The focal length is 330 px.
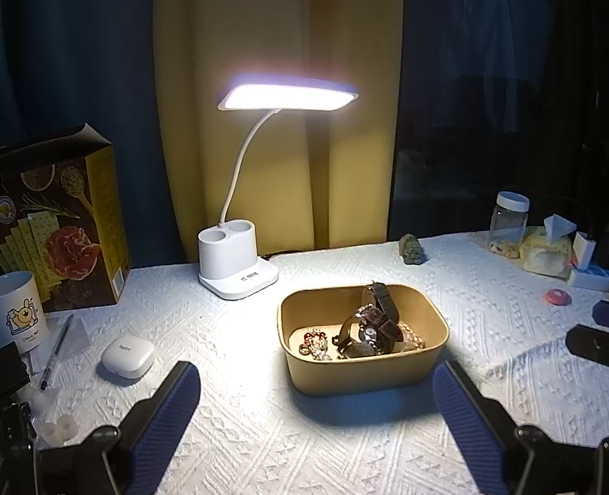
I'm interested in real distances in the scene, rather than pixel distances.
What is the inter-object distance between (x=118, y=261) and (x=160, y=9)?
39.0cm

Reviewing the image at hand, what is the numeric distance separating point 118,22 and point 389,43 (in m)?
0.415

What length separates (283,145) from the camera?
1.615ft

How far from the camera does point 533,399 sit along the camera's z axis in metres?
0.260

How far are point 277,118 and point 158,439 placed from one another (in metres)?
0.466

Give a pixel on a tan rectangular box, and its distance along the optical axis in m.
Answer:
[306,373], 0.277 m

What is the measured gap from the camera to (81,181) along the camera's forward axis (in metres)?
0.341

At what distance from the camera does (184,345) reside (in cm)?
35.4

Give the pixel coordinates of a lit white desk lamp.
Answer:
[239,274]

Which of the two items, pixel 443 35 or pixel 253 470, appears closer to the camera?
pixel 253 470

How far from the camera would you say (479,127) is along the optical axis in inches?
23.72

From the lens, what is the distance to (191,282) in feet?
1.586

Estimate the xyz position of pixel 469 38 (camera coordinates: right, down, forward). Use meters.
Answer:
(0.328, -0.435, 0.514)

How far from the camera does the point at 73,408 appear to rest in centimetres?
24.9

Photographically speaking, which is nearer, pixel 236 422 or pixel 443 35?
pixel 236 422

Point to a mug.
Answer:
(10, 314)

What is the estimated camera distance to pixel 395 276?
1.631 feet

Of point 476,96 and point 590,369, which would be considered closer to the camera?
point 590,369

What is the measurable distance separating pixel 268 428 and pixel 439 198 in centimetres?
56.2

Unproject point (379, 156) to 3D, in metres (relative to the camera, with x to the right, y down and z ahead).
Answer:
(0.118, -0.146, 0.507)
